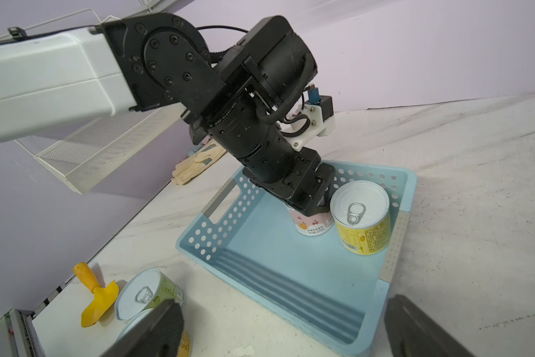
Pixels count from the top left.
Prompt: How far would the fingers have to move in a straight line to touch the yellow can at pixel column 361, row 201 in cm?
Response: 23.7 centimeters

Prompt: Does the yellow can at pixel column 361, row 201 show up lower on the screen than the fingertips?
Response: no

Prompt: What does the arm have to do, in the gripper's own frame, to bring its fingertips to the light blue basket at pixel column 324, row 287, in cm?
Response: 5.6 centimeters right, 17.1 centimeters down, 15.1 centimeters forward

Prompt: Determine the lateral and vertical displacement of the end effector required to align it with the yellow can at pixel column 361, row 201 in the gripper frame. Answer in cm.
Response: 10.5 centimeters right, 7.4 centimeters down

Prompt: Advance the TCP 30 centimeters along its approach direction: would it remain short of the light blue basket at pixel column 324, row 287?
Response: no

